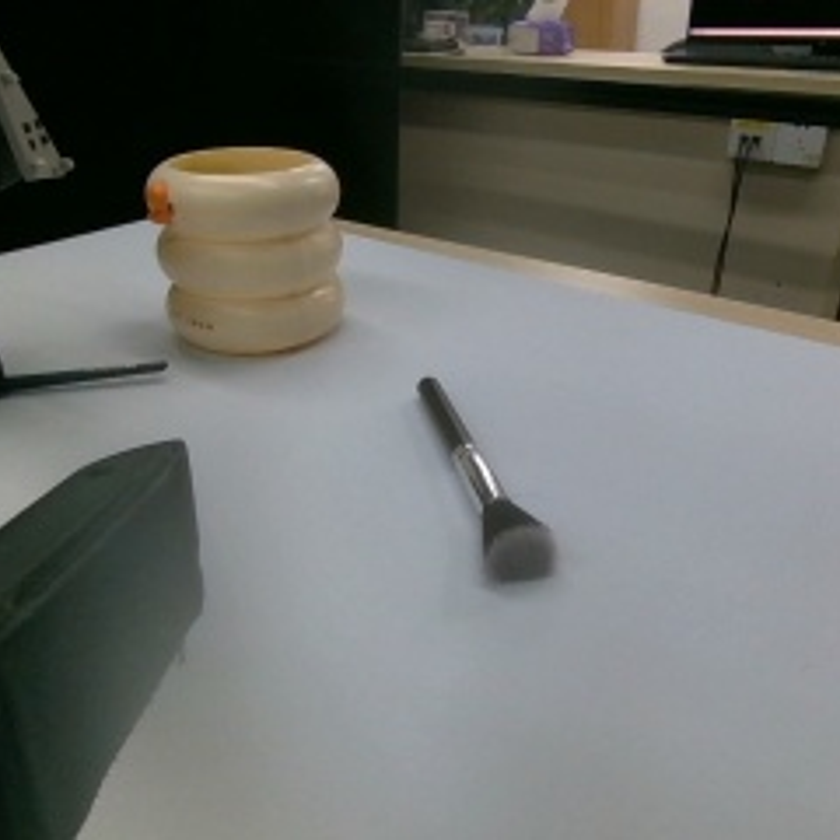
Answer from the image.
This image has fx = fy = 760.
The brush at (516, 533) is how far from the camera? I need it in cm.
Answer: 26.0cm.
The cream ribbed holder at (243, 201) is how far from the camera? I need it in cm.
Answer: 38.2cm.
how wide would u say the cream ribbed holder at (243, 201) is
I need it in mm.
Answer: 96mm.
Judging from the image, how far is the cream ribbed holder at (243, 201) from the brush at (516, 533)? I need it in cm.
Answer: 23.3cm.
